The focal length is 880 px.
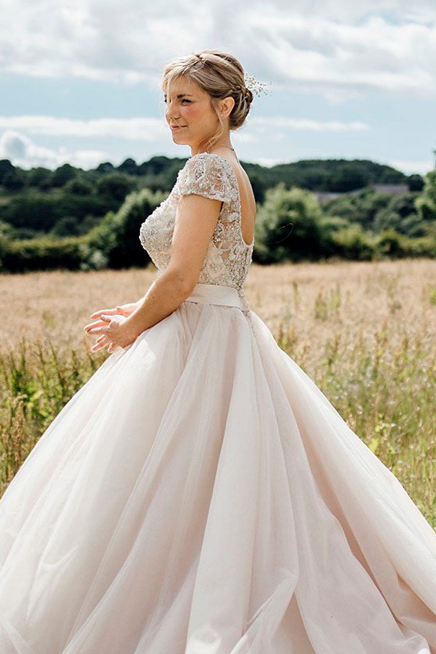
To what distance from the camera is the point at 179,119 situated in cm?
408

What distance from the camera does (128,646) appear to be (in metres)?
3.48

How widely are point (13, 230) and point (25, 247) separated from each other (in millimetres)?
11900

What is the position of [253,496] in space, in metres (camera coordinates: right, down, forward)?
(0.15, 0.69, 3.61)

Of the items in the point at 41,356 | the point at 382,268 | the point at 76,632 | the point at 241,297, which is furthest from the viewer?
the point at 382,268

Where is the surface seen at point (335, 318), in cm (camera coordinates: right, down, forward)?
(167, -12, 1243)

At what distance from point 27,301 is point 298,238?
2767 centimetres

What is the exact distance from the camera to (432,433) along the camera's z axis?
7504 mm

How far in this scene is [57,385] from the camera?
7.59 m

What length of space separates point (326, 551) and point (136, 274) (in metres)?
26.2

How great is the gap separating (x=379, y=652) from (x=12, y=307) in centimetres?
1734

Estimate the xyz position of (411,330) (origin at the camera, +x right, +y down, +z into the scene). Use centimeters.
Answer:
(234, 5, 1058)

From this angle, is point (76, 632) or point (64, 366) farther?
point (64, 366)

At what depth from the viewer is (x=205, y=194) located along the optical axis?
12.8 feet

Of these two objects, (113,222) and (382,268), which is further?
(113,222)

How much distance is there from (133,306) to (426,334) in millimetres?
6477

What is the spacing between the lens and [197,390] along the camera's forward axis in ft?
12.7

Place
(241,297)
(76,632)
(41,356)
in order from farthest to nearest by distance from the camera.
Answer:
(41,356)
(241,297)
(76,632)

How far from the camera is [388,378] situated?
27.4 feet

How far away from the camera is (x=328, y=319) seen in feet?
41.0

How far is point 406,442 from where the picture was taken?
7.61 meters

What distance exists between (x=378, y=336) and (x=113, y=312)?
5.23 meters
